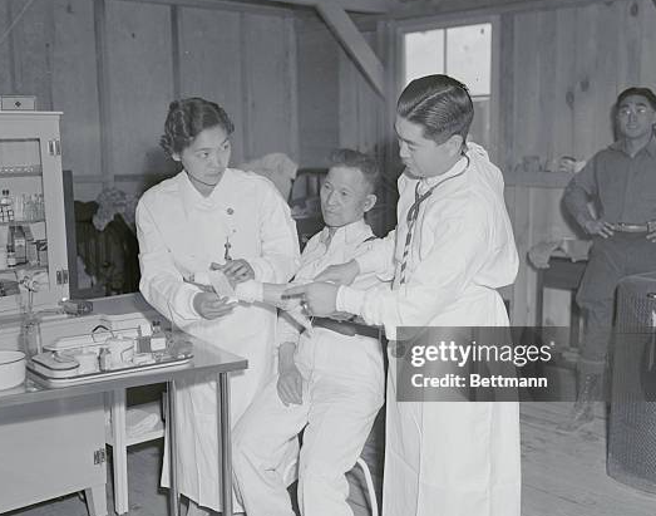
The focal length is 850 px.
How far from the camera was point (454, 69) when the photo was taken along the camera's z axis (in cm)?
502

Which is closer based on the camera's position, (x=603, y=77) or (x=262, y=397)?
(x=262, y=397)

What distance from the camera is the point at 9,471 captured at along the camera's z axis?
2.50 m

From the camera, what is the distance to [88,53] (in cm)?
495

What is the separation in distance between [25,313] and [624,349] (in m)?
2.04

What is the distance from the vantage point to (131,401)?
10.9 ft

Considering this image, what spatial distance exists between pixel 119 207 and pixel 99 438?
2082mm

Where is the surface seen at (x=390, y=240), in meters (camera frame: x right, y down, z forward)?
(0.17, -0.05, 2.28)

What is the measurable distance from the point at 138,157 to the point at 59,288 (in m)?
2.13

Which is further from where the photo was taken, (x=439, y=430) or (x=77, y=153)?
(x=77, y=153)

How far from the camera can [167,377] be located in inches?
80.7

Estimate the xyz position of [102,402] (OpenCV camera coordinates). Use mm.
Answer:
(-714, 456, 2673)

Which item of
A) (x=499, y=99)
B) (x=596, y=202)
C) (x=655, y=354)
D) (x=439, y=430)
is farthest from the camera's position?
(x=499, y=99)

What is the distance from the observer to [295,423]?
2.24m

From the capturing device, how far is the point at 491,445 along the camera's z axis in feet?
6.46

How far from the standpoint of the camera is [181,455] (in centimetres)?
255

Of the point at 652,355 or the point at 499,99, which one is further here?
the point at 499,99

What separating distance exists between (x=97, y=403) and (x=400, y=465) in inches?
42.7

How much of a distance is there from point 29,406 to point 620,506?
1.90 meters

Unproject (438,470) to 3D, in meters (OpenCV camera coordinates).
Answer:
(0.26, 0.49, 1.95)

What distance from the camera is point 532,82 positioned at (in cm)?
472

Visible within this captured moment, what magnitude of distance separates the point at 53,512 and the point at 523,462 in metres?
1.68

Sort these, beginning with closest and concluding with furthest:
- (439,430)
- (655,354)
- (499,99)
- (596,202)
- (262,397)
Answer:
(439,430) → (262,397) → (655,354) → (596,202) → (499,99)
